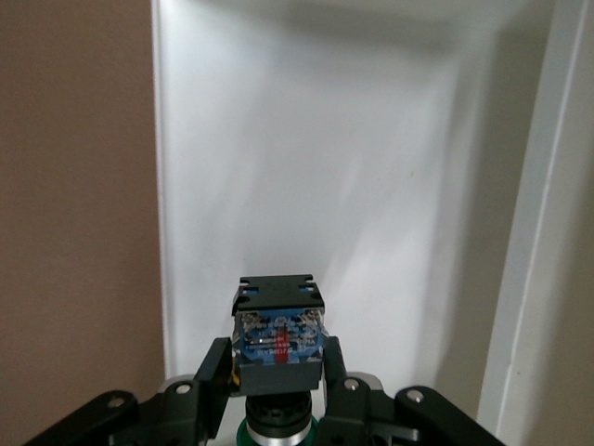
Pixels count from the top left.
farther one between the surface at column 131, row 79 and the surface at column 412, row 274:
the surface at column 412, row 274
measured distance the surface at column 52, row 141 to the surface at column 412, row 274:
20.4 cm
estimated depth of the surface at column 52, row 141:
16.6 cm
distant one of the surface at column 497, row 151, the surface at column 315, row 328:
the surface at column 497, row 151
